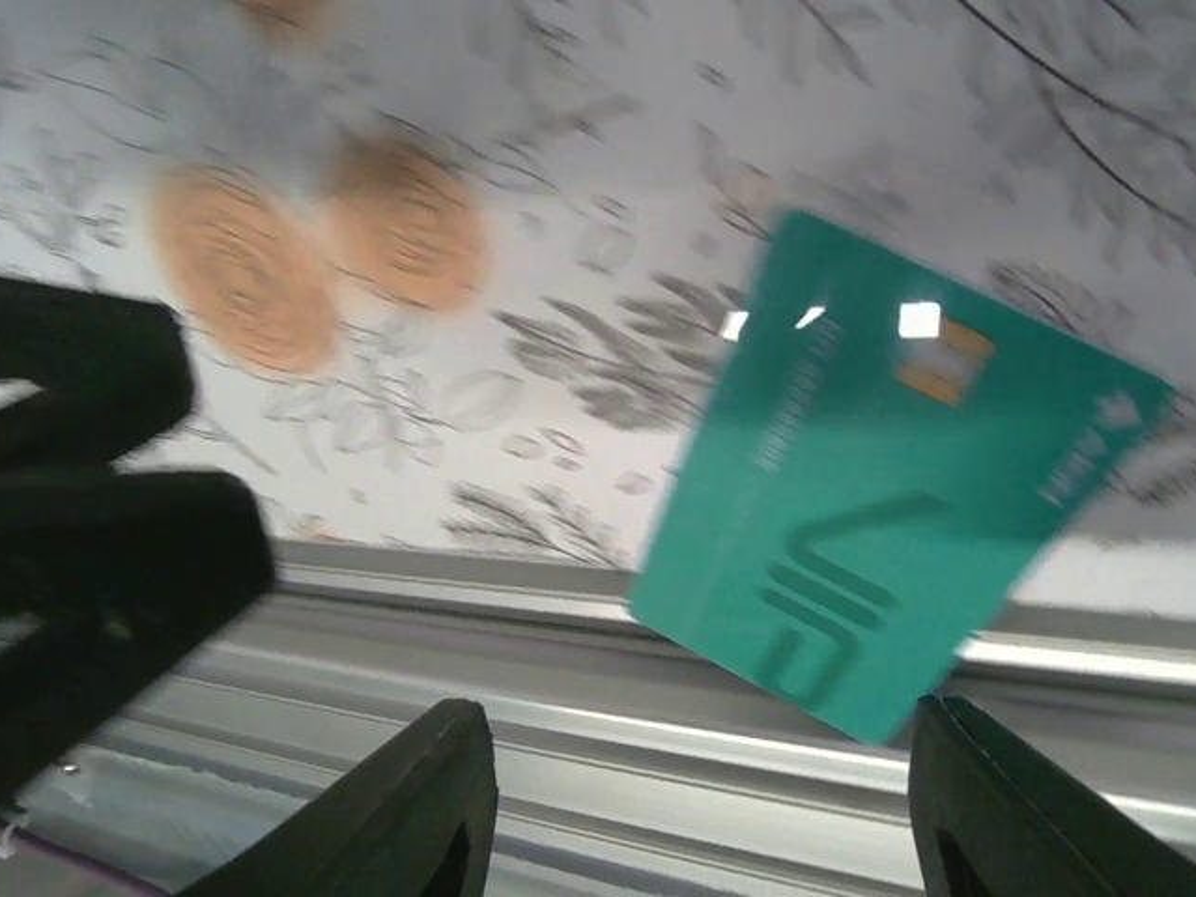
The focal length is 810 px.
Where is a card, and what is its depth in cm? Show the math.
Pixel: (892, 484)
Edges: (704, 414), (1026, 567)
Size in the image = sqrt((1026 - 704)^2 + (567 - 414)^2) = 357 px
Actual size ≈ 5.2 cm
Distance from the camera = focal length * actual size / size in the image = 810 * 5.2 / 357 = 11.8 cm
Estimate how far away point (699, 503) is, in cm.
13.2
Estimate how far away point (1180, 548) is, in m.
0.11
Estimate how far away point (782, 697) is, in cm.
14.9
